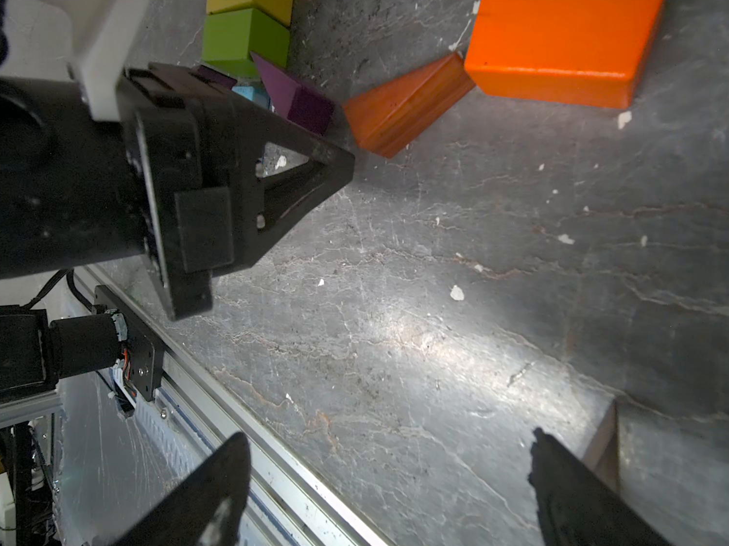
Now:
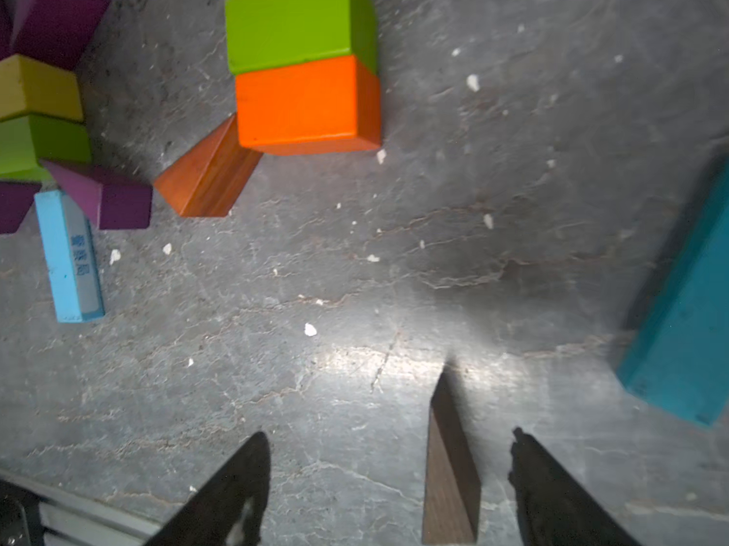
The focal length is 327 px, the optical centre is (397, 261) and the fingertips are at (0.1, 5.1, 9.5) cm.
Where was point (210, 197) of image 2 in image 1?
[398, 127]
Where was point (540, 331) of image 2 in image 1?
out of view
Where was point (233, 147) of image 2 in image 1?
[448, 76]
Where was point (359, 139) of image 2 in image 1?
[625, 87]
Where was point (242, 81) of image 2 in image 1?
out of view
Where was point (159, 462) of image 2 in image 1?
[266, 360]
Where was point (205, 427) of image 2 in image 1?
[317, 347]
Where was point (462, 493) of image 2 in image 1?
out of view
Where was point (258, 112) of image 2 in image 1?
[500, 31]
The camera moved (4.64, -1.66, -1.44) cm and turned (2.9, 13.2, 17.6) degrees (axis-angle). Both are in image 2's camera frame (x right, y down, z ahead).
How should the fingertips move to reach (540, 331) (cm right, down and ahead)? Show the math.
Same point in image 1: out of view, so can't triangulate
Estimated depth ≈ 14.7 cm
Right of the camera ≈ 6.5 cm
Down from the camera ≈ 2.9 cm
Offset = (right, down, depth) - fingertips = (6.5, 2.9, 14.7) - (0.1, 5.1, 9.5) = (6.4, -2.2, 5.2) cm
Would closing now pinch that exact spot? no
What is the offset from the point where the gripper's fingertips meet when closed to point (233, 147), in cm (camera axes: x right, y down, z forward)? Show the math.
Same point in image 1: (448, 76)
Lens distortion: small
Without the rotation = (448, 76) rotated by (-2.9, -13.2, -17.6) degrees = (318, 100)
Parallax in x = 318 - 233 = 85 px
Pixels from centre = 318 - 397 = -79 px
Depth = (focal length · move right - pixels from centre · move ahead) / parallax = (327 · 4.64 - (-79) · (-1.44)) / 85 = (1517.28 - 113.76) / 85 = 1403.52 / 85 = 16.5 cm
Right of the camera ≈ -8.2 cm
Down from the camera ≈ -5.4 cm
Offset = (right, down, depth) - fingertips = (-8.2, -5.4, 16.5) - (0.1, 5.1, 9.5) = (-8.3, -10.5, 7.0) cm
Would closing now pinch that exact spot? no
